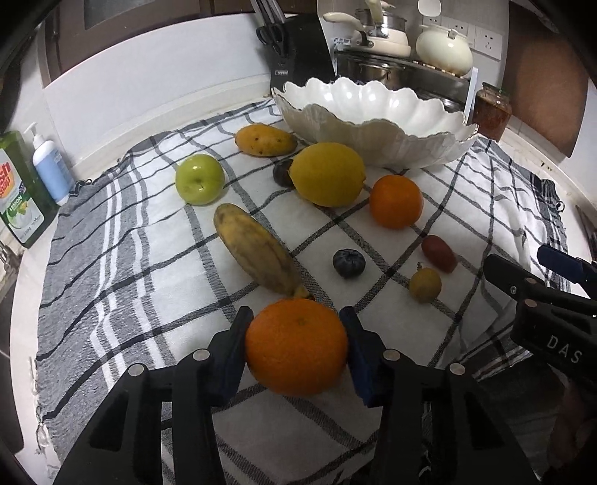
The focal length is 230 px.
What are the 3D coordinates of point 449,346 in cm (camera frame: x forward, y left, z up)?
(11.5, -9.9, -5.9)

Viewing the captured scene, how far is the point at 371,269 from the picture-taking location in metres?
0.15

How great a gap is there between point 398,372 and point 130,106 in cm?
56.5

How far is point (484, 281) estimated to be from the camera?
0.14 metres

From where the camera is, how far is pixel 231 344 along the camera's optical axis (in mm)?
82

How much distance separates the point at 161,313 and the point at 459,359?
20.4 cm

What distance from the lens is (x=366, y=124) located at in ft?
0.54

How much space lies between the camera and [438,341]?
0.12 metres

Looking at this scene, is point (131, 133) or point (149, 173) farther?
point (131, 133)

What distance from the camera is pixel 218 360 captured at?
73 mm

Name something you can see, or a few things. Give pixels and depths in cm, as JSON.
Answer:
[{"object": "banana", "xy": [258, 248], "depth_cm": 14.0}, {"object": "dark fruit", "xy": [282, 172], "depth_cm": 20.8}, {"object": "orange", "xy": [297, 347], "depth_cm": 8.2}, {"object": "checked cloth", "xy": [149, 261], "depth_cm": 16.6}]

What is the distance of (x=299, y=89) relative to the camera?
302 millimetres

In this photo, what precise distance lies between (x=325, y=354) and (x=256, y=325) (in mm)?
31

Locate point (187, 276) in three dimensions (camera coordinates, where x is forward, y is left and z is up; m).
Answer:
(0.156, 0.081, -0.017)

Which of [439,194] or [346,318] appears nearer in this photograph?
[346,318]

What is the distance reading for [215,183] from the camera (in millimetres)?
192

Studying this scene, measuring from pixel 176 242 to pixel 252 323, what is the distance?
12.4 cm

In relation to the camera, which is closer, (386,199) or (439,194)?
(386,199)
